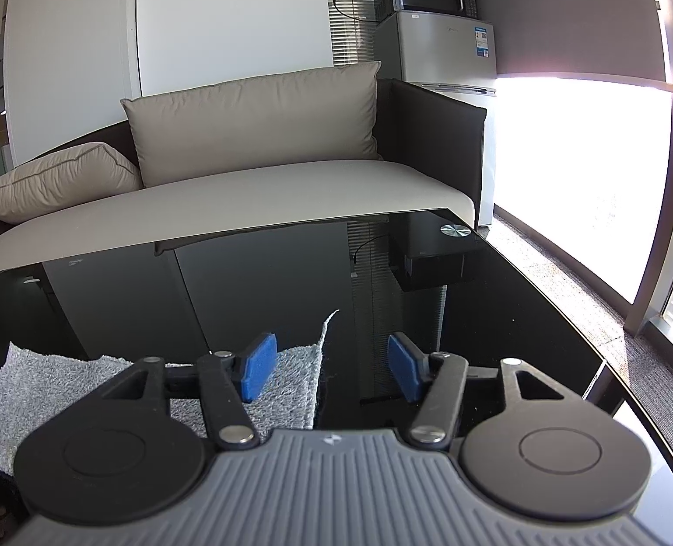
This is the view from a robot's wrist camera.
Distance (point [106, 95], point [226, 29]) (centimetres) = 59.8
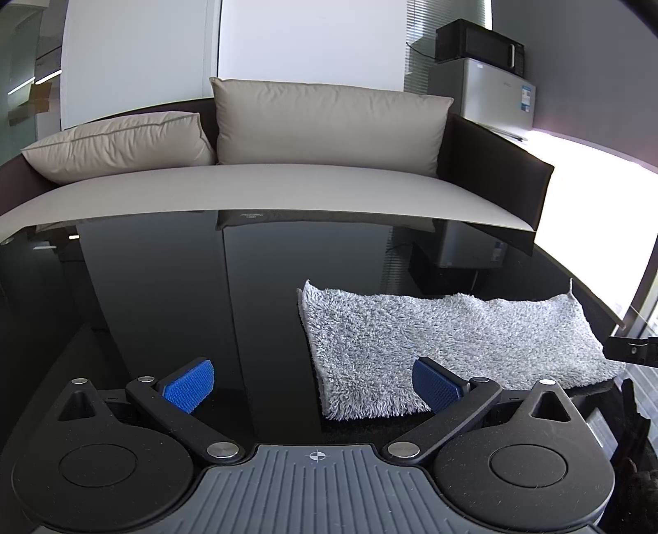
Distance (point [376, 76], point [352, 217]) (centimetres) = 109.9
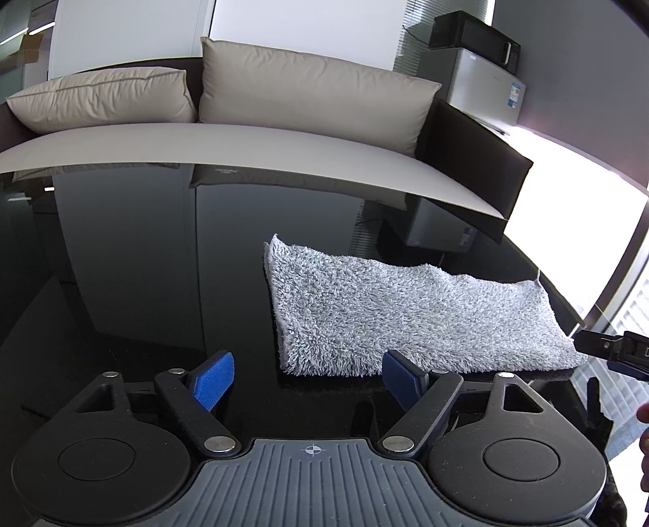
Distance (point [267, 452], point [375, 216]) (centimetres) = 35.3
